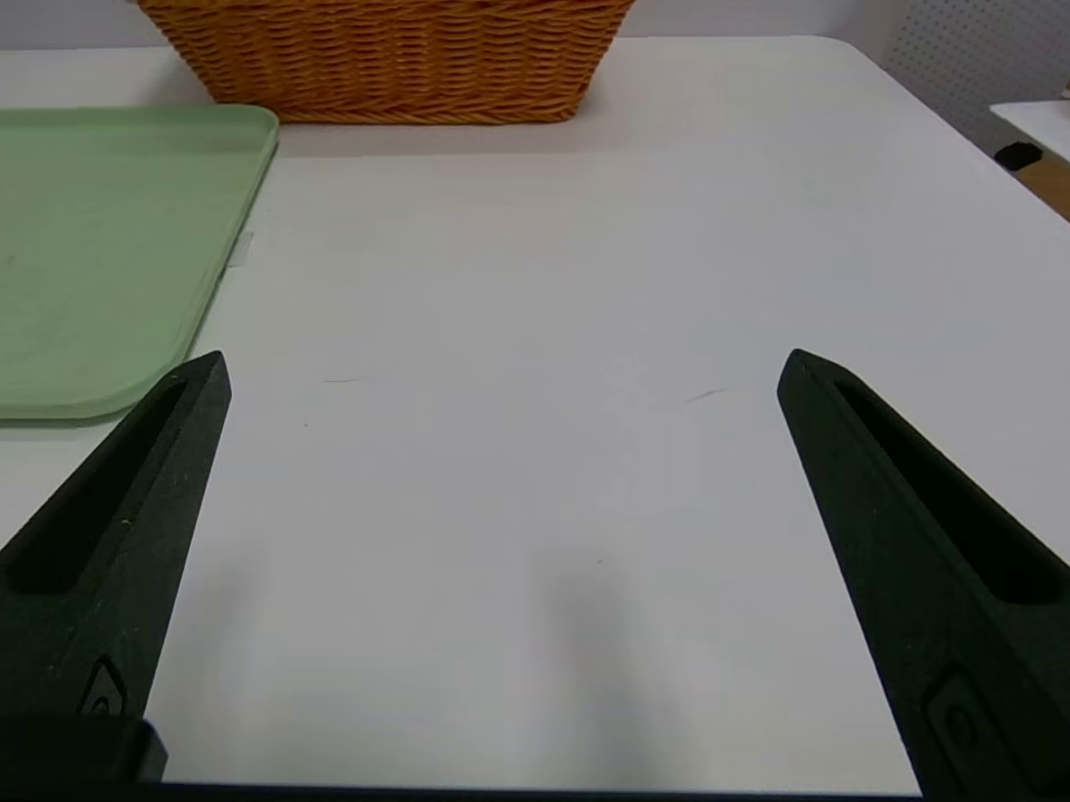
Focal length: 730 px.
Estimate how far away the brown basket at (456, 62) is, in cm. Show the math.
Physical span: about 23.8 cm
Opposite edges: (186, 61), (599, 61)
Span in pixels = 599 - 186 = 413 px
Distance from the camera = focal length * physical span / span in pixels = 730 * 23.8 / 413 = 42.1 cm
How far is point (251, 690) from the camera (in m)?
0.18
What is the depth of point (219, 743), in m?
0.17
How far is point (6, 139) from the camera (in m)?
0.44
